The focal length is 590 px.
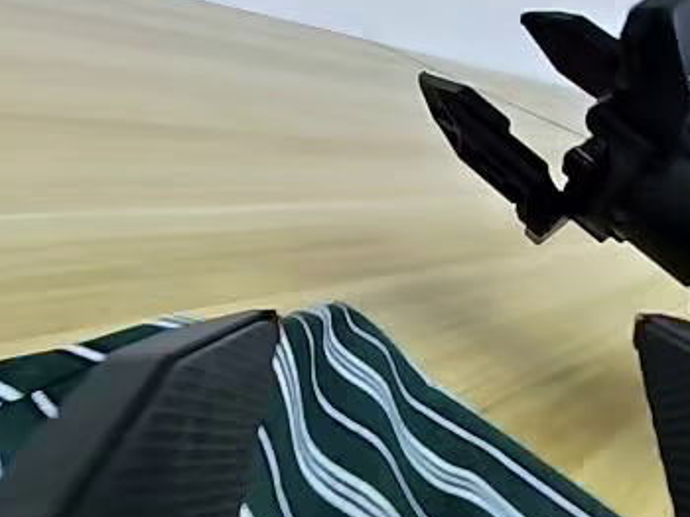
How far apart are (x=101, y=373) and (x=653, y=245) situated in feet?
0.733

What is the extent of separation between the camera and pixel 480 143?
0.256m

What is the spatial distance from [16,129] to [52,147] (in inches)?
1.01

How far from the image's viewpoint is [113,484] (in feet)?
0.211

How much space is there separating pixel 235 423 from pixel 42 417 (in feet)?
0.403

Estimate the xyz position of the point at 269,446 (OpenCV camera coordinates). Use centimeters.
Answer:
(-2.3, 5.9, 19.3)

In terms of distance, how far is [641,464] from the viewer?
0.247m

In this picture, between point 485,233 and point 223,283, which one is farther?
point 485,233

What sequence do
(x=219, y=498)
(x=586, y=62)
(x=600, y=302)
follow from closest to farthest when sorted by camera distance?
1. (x=219, y=498)
2. (x=586, y=62)
3. (x=600, y=302)

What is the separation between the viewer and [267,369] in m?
0.100

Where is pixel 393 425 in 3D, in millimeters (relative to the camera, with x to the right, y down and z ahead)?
(18, 61, 215)

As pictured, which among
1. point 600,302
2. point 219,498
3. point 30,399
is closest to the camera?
point 219,498

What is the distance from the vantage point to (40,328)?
0.767 ft

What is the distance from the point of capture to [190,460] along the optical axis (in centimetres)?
7.7

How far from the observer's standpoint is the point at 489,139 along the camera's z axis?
25.3 centimetres

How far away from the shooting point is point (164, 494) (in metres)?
0.072

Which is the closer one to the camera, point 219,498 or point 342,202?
point 219,498

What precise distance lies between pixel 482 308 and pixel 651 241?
12.0cm

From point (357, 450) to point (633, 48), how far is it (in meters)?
0.182

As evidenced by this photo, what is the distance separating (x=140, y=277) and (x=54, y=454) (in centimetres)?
22.1

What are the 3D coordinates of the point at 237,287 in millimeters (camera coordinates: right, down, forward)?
(-50, 14, 293)

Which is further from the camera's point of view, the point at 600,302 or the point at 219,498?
the point at 600,302

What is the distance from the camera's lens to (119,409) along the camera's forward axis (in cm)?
6.9
